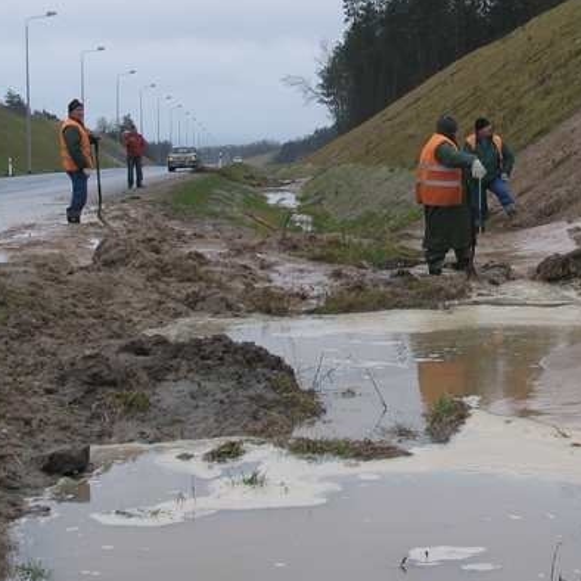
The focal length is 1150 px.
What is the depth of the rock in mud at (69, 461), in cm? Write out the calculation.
Opposite edges: (42, 461), (90, 461)
True span ≈ 24.2 cm
Span in pixels = 90 - 42 = 48 px
Distance = focal length * true span / span in pixels = 1150 * 24.2 / 48 = 579.8 cm
